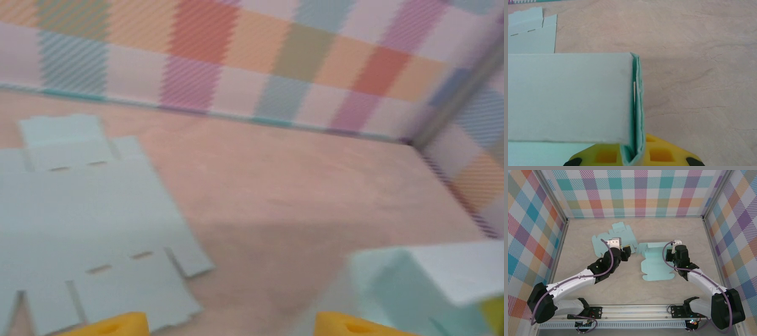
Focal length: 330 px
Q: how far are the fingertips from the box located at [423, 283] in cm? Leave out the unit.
14.2
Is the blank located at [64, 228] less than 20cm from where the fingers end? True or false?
False.
